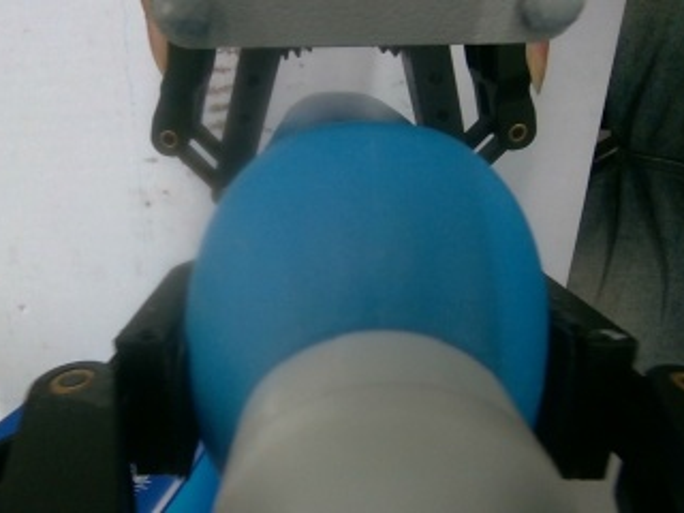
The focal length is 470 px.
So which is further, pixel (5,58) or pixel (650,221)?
pixel (650,221)
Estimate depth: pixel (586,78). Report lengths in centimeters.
28.6 cm
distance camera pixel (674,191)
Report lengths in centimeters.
40.8 cm
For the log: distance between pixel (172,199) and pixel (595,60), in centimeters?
28.3 cm
